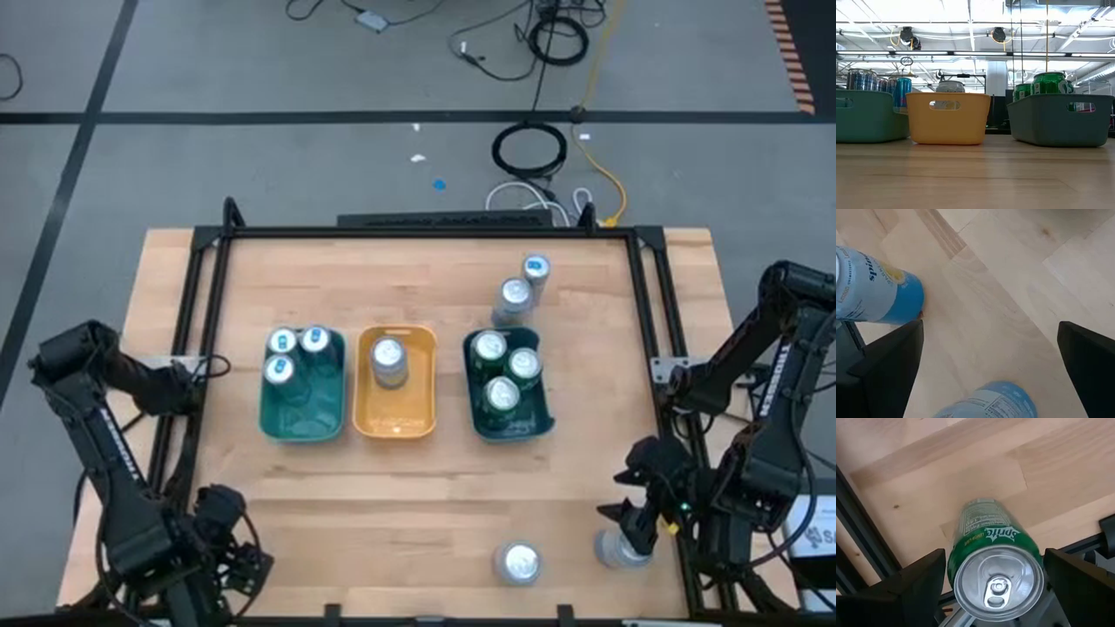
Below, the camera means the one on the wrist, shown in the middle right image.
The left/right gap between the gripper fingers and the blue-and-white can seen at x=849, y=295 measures 10.7 cm to the left.
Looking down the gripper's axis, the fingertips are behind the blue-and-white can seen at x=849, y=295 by 8.2 cm.
